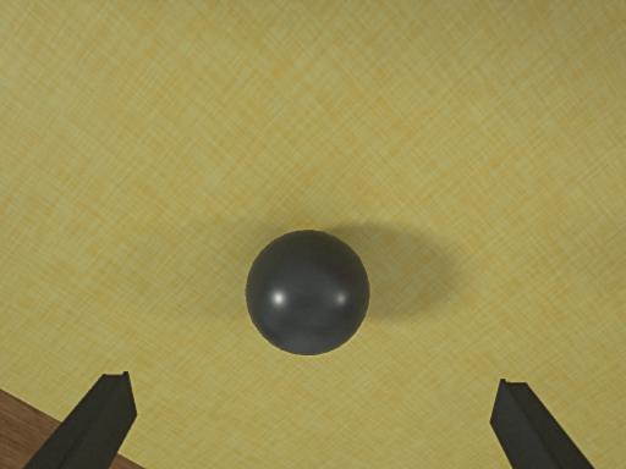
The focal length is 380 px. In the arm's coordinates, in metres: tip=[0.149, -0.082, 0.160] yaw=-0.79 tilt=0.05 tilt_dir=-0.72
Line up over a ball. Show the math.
Ball: pixel (307, 292)
Going straight down, the gripper lands at: (302, 199)
Offset right in the image ≈ 0.001 m
Offset up in the image ≈ -0.028 m
Image right, in the arm's axes = (cos(yaw), sin(yaw)) = (cos(-0.79), sin(-0.79)) = (0.704, -0.710)
Image up, in the arm's axes = (-sin(yaw), cos(yaw)) = (0.710, 0.704)
Move = offset right × image right + offset up × image up = 0.001 × (0.704, -0.710) + (-0.028) × (0.710, 0.704) = (-0.019, -0.020) m
New position = tip + move = (0.149, -0.082) + (-0.019, -0.020) = (0.130, -0.102) m
Length of the move = √((-0.019)² + (-0.020)²) = 0.028 m
Lined up to begin with (within 0.02 m)? 0.028 ≥ 0.02, so no
